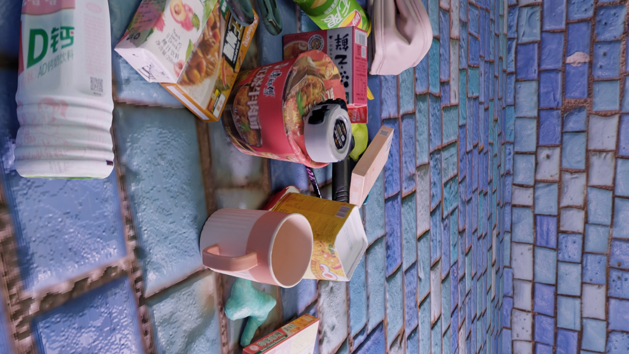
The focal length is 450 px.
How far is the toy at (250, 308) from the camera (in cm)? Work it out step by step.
Opposite edges: (273, 296), (240, 345)
Physical size ≈ 7.5 cm
Size in the image = √((273 − 240)² + (345 − 296)²) = 59 px
Distance = focal length × physical size ÷ size in the image = 450 × 7.5 ÷ 59 = 57.2 cm
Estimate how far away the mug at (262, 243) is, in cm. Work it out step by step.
Opposite edges: (199, 241), (312, 252)
Physical size ≈ 12.8 cm
Size in the image = √((312 − 199)² + (252 − 241)²) = 114 px
Distance = focal length × physical size ÷ size in the image = 450 × 12.8 ÷ 114 = 50.5 cm
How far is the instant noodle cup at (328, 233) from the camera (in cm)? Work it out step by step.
Opposite edges: (264, 209), (358, 209)
Physical size ≈ 12.9 cm
Size in the image = 358 − 264 = 94 px
Distance = focal length × physical size ÷ size in the image = 450 × 12.9 ÷ 94 = 61.8 cm
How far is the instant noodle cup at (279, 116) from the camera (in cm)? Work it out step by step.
Opposite edges: (221, 119), (350, 119)
Physical size ≈ 15.8 cm
Size in the image = 350 − 221 = 129 px
Distance = focal length × physical size ÷ size in the image = 450 × 15.8 ÷ 129 = 55.1 cm
